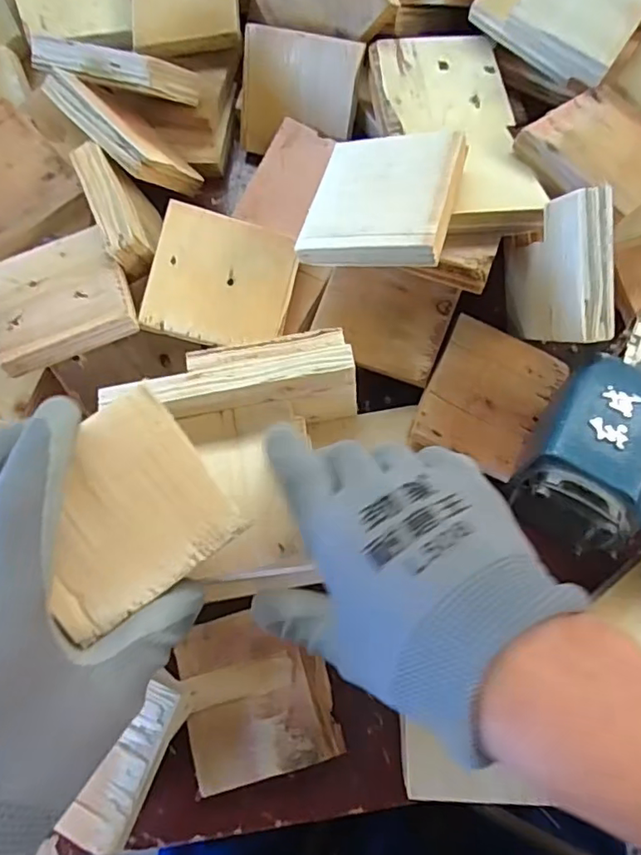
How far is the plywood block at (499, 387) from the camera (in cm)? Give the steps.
Endpoints: (540, 349), (483, 472)
Actual size ≈ 8.7 cm
Apparent size = sqrt((540 - 483)^2 + (472 - 349)^2) = 136 px
Focal length ≈ 560 px
Depth = focal length * actual size / apparent size = 560 * 8.7 / 136 = 35.8 cm
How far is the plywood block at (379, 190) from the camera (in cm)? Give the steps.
Endpoints: (298, 260), (464, 136)
Actual size ≈ 12.4 cm
Apparent size = sqrt((464 - 298)^2 + (260 - 136)^2) = 207 px
Depth = focal length * actual size / apparent size = 560 * 12.4 / 207 = 33.5 cm
